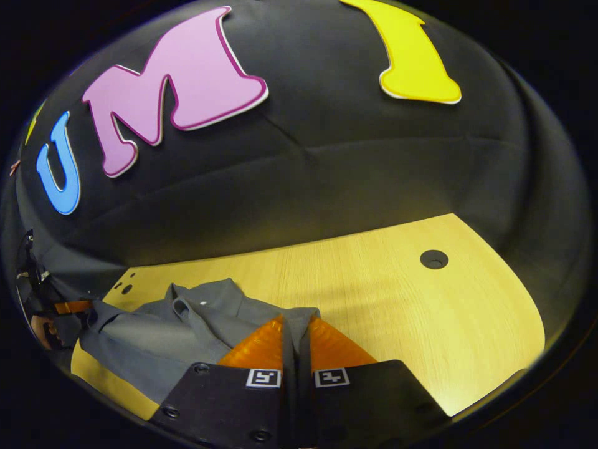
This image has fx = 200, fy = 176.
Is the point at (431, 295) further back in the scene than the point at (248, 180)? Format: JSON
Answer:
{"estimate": false}
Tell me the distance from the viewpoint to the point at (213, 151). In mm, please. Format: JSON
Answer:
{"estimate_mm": 266}
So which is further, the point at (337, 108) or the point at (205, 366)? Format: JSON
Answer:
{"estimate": "point at (337, 108)"}
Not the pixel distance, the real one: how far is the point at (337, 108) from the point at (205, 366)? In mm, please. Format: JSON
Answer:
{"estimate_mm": 319}
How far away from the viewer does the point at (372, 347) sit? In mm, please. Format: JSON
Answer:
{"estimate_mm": 194}
